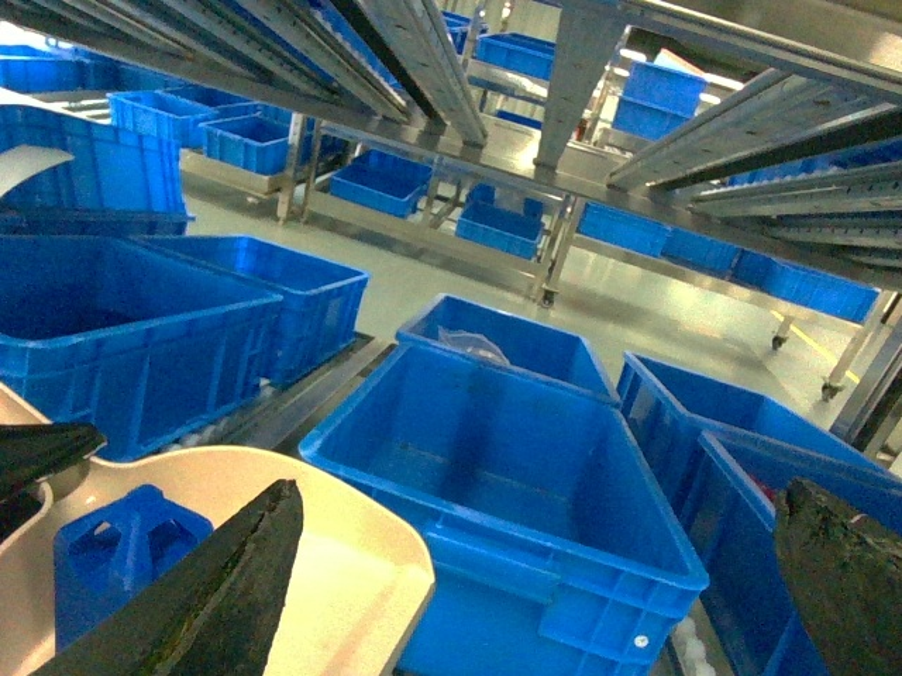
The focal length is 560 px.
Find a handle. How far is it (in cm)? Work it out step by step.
Location: (522, 573)
Opposite edges: (483, 584), (497, 544)
Size in pixels = sqrt((497 - 483)^2 + (584 - 544)^2) = 42 px
Physical size ≈ 3.0 cm
Depth = focal length * physical size / size in pixels = 560 * 3.0 / 42 = 40.0 cm
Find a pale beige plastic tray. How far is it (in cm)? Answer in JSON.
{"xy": [361, 585], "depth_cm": 30.6}
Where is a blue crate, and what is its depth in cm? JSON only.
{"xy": [133, 341], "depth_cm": 54.9}
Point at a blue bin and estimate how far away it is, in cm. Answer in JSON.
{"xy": [123, 545], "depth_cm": 20.0}
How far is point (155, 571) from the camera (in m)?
0.207
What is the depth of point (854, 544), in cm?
8.0
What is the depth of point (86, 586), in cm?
19.5
